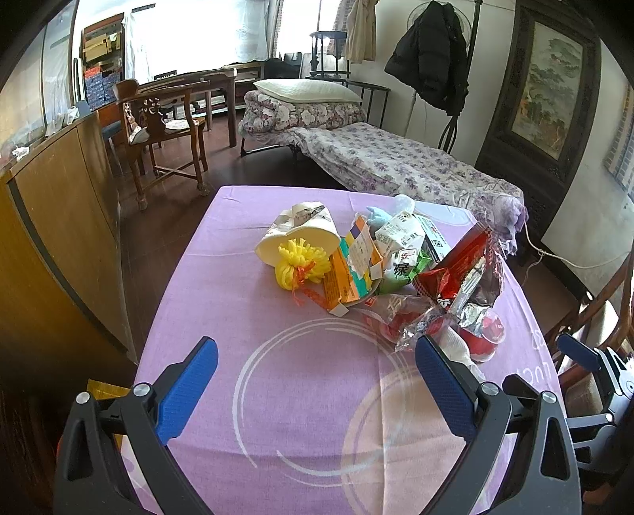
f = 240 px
1. Please report the distance between the lens and the surface at [502, 319]. Answer in mm.
245
2. Farther one, the surface at [336, 129] or the surface at [145, 247]?
surface at [336, 129]
3. Which has the larger depth value, the surface at [404, 402] or the surface at [249, 305]?
surface at [249, 305]
4. closer to camera: the surface at [196, 202] or the surface at [356, 376]?
surface at [356, 376]
